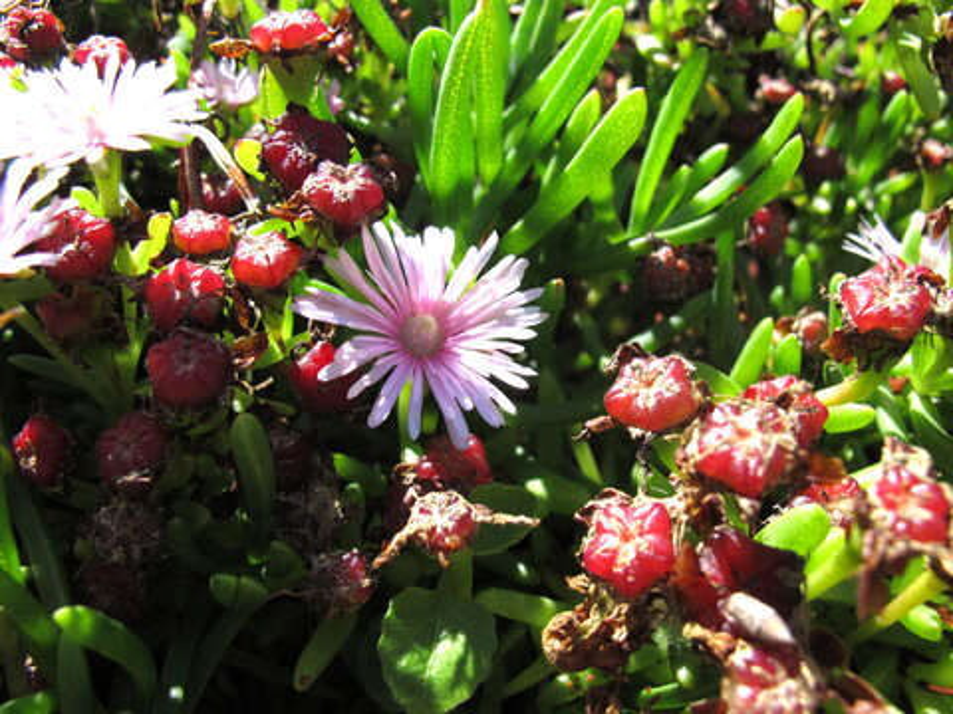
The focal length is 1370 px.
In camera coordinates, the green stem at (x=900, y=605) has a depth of 6.5in.
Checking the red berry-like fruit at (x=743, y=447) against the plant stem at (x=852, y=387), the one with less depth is the red berry-like fruit.
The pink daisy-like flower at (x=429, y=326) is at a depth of 7.6in.
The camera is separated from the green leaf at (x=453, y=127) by 7.9in.
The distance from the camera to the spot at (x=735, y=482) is 6.3in.
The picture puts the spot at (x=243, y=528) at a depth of 7.6in.
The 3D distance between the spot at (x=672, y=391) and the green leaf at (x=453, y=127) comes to 2.2in.
